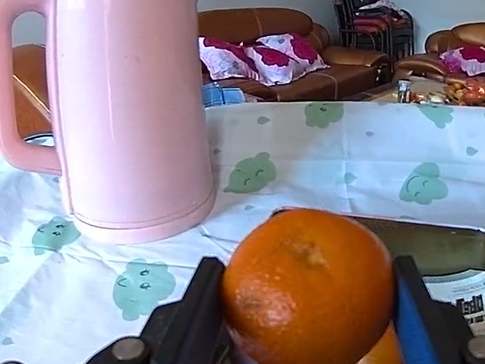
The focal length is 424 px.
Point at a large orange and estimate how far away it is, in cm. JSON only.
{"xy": [308, 293], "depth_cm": 9.5}
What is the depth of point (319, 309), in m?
0.09
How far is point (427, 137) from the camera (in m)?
0.46
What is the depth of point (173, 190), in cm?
32.6
